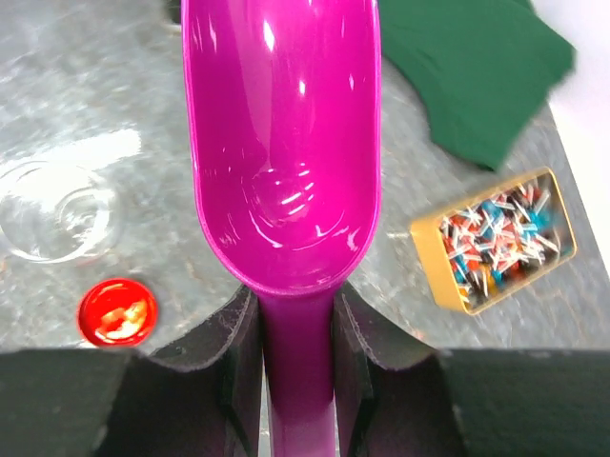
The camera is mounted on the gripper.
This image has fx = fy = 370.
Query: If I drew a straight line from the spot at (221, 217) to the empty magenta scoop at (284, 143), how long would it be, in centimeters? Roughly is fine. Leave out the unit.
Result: 3
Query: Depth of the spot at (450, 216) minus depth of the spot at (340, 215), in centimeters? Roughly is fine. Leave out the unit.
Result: 32
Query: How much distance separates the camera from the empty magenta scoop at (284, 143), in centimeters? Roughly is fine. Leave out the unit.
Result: 13
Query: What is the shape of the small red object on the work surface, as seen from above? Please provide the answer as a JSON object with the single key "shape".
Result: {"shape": "round"}
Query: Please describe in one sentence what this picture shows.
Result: A black gripper holds a glossy magenta scoop above a mottled grey surface on which there are a clear round container, a small red dish-like object with orange contents, a yellow open box of small multicoloured items and a dark green cloth.
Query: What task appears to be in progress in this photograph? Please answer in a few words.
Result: Using a scoop on a tabletop
